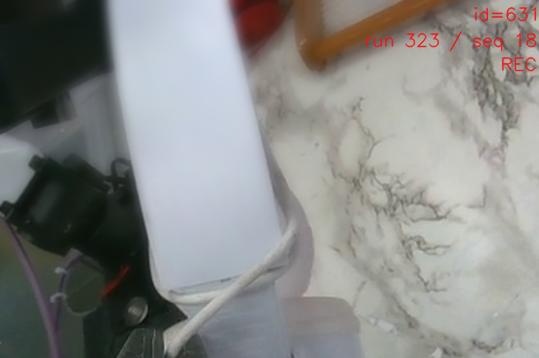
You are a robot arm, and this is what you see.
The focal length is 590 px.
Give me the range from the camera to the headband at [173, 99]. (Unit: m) 0.140 m.
